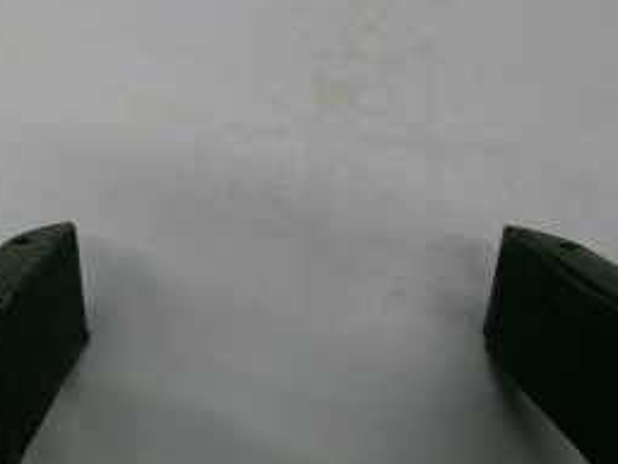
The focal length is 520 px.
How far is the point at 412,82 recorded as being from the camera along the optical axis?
152 millimetres

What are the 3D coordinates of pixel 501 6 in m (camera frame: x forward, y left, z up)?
(0.165, -0.057, 0.068)

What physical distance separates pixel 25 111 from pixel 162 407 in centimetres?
8.6

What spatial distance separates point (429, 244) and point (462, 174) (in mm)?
23

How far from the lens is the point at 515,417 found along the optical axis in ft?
0.39

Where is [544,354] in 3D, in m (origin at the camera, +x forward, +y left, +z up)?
(0.087, -0.037, -0.019)

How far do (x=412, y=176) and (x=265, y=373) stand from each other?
0.211ft

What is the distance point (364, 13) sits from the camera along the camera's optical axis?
15.8 centimetres

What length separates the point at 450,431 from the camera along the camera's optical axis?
4.60 inches

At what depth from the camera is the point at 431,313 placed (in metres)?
0.13

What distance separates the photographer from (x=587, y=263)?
3.34 inches

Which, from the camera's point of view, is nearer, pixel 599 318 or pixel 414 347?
pixel 599 318

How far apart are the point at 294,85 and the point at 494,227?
0.212 ft

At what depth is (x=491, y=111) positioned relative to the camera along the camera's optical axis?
6.00 inches

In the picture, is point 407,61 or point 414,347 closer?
point 414,347

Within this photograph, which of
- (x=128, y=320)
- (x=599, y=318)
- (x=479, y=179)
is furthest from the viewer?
(x=479, y=179)

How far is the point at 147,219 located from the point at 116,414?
1.83 inches

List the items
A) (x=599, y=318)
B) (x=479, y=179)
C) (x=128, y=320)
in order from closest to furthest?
(x=599, y=318) → (x=128, y=320) → (x=479, y=179)

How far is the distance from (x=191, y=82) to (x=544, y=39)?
0.10 meters

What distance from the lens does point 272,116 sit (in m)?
0.14

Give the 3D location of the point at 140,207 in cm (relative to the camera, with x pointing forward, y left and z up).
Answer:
(12.7, 4.2, 0.6)

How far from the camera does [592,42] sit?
0.544 ft

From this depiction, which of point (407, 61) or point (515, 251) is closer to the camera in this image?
point (515, 251)
